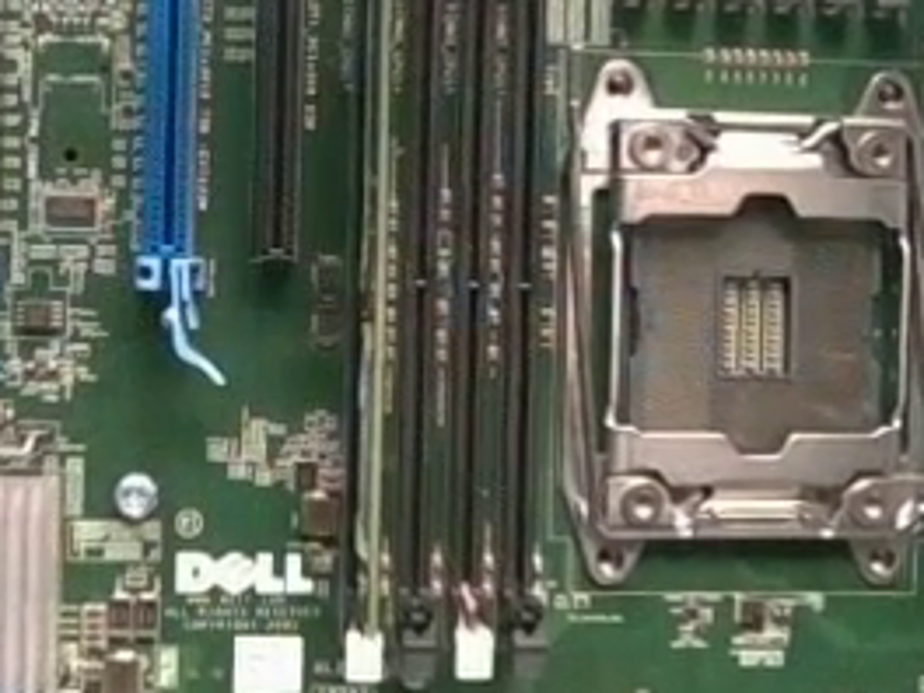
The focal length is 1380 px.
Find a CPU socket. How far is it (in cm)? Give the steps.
Location: (743, 327)
Endpoints: (757, 113), (757, 540)
Apparent size = 540 - 113 = 427 px
Actual size ~ 8.5 cm
Depth = focal length * actual size / apparent size = 1380 * 8.5 / 427 = 27.5 cm
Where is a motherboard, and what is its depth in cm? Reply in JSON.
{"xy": [145, 460], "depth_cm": 26.8}
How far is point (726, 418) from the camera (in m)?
0.27
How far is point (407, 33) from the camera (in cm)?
27.0
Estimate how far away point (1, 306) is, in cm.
26.6
